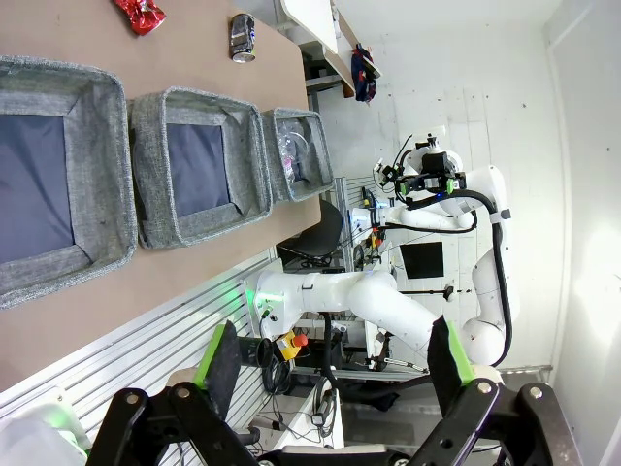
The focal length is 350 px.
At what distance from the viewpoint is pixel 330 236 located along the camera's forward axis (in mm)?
1725

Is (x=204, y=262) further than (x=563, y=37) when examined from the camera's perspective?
No

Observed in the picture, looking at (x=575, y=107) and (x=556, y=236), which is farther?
(x=556, y=236)

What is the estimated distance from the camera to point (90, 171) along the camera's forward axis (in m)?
0.37

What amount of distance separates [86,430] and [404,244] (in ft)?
8.79

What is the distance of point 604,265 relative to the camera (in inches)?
84.12

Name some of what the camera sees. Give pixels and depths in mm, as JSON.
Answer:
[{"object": "cans", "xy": [241, 37], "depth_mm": 676}]

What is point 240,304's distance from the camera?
95.6 cm

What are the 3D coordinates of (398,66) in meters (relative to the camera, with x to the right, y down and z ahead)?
(0.841, -1.736, 3.216)

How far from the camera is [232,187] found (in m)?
0.68

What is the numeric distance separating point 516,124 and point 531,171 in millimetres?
481

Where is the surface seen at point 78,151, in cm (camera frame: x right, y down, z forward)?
(-29.4, -10.6, 35.8)

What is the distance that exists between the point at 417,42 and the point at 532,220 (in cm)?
213.6

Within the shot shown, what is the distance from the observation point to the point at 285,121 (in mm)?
879

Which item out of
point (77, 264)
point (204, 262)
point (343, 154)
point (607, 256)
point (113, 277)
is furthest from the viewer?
point (343, 154)

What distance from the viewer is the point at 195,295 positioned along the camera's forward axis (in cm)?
78.4

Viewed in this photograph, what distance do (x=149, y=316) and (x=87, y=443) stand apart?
28.9 cm

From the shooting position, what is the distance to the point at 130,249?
36.0cm
